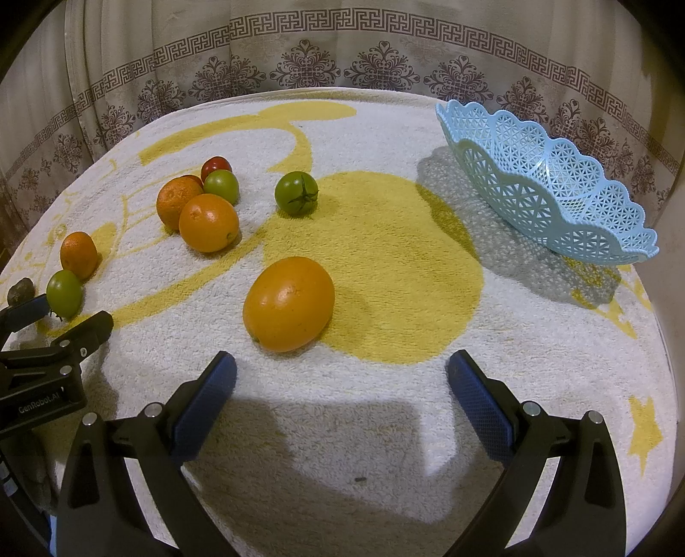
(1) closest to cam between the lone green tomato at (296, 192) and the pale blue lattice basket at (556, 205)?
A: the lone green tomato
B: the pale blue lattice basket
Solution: B
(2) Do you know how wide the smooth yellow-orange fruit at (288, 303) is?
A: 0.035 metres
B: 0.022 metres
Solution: A
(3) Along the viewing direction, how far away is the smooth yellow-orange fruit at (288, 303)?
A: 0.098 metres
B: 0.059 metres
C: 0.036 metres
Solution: A
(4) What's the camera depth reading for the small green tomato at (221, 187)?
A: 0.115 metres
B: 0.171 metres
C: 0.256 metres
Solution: B
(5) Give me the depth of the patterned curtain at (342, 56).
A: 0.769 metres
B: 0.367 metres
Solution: B
